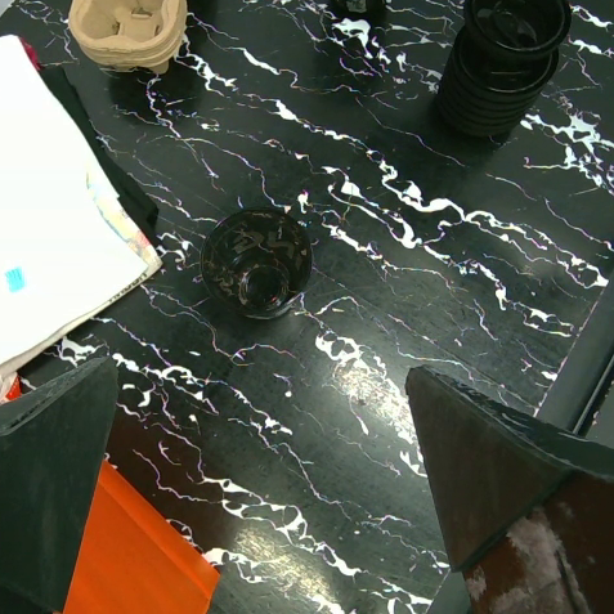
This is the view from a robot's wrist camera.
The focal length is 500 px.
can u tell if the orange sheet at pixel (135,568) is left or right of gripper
left
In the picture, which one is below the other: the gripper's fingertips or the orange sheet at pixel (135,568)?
the orange sheet at pixel (135,568)
